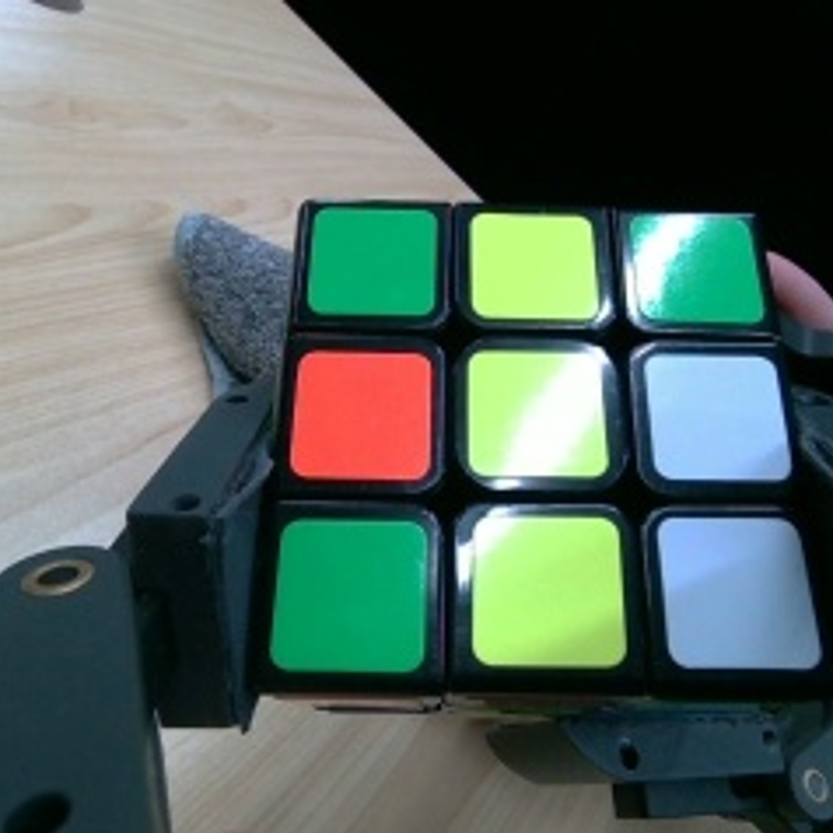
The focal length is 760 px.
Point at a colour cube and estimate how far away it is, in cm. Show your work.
Pixel: (537, 547)
Edge pixels: (274, 453), (792, 453)
Size in pixels = 792 - 274 = 518 px
Actual size ≈ 6.0 cm
Depth = focal length × actual size / size in pixels = 760 × 6.0 / 518 = 8.8 cm
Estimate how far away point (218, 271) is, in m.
0.260
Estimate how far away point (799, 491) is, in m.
0.087
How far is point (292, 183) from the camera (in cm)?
39.0
